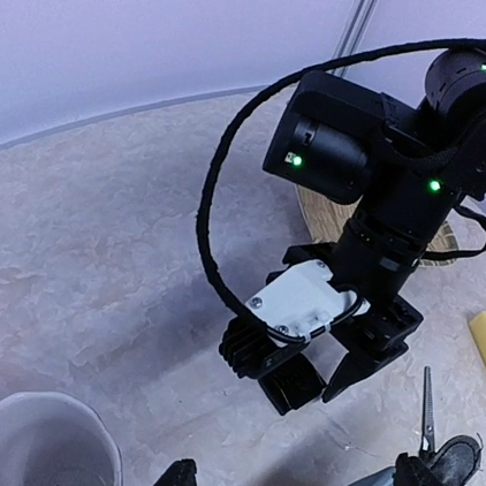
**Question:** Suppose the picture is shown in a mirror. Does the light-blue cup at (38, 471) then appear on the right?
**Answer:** yes

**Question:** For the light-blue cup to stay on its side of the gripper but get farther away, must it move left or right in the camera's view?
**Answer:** left

